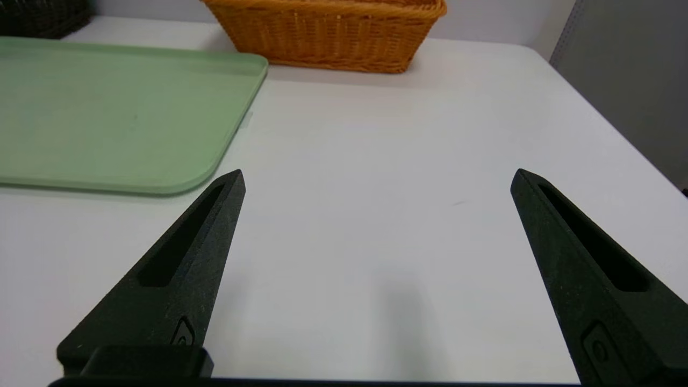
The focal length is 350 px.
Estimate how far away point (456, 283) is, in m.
0.22
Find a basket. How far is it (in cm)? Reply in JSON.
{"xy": [362, 35], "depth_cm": 40.7}
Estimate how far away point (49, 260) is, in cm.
21.7
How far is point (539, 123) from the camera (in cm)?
39.3
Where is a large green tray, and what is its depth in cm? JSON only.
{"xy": [120, 114], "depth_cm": 34.7}
